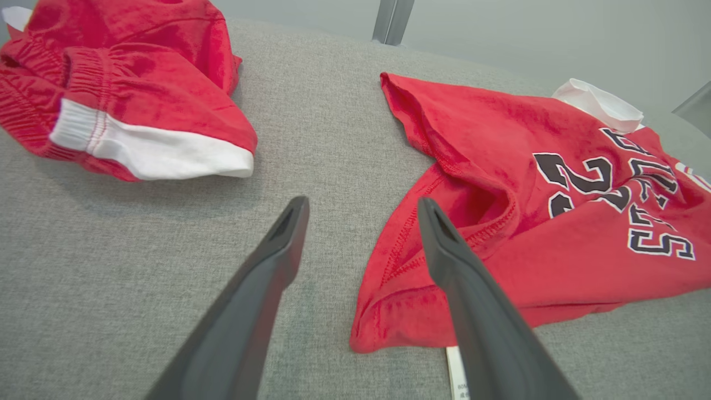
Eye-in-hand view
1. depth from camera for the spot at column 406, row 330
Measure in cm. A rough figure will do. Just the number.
15
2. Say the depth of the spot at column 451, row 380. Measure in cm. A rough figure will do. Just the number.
15
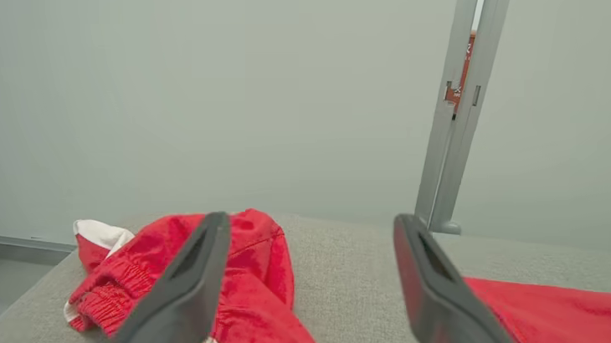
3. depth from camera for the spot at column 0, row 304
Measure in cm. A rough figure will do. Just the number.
71
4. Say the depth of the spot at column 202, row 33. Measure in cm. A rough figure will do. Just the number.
73
